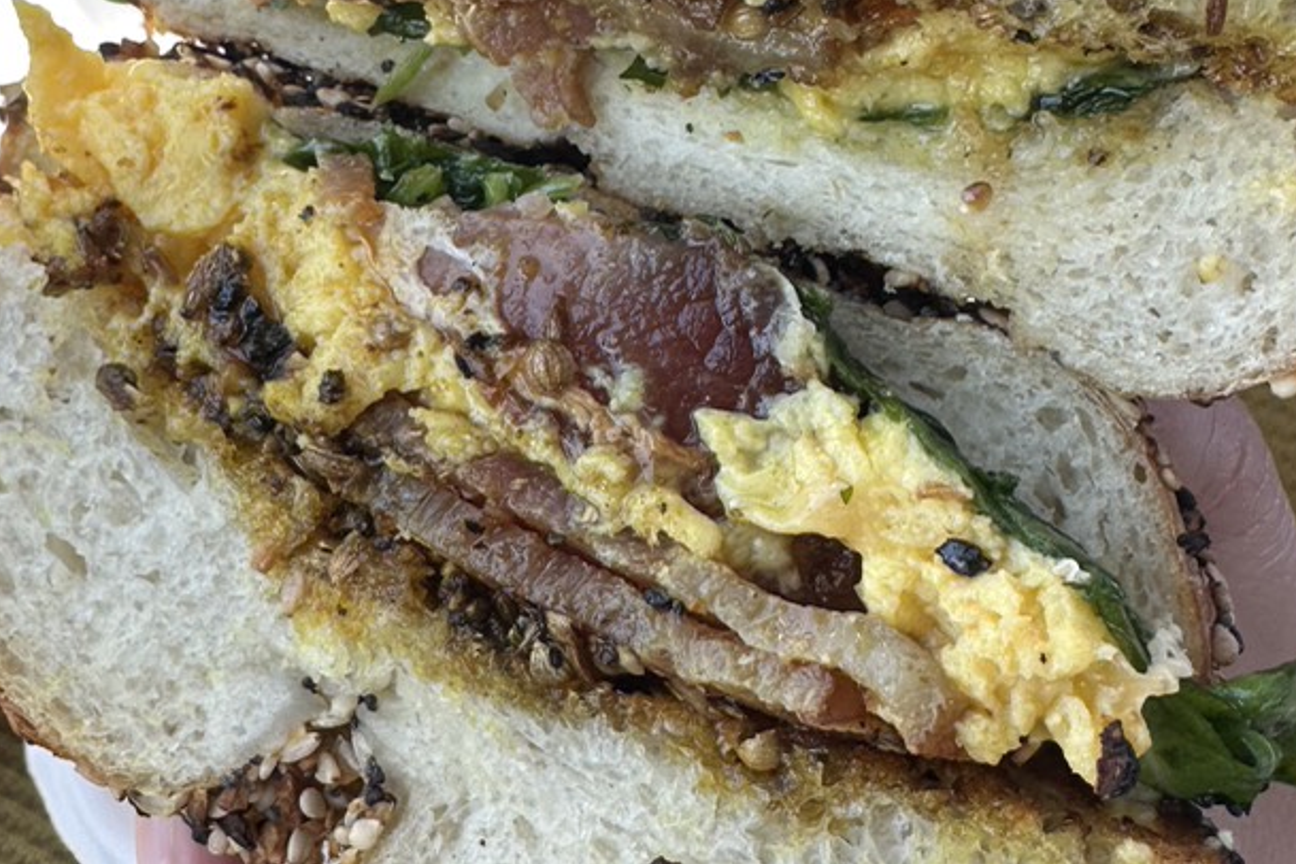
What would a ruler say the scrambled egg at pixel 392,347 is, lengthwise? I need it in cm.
around 8.9 cm
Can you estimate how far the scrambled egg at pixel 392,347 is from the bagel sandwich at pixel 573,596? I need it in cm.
around 2.2 cm
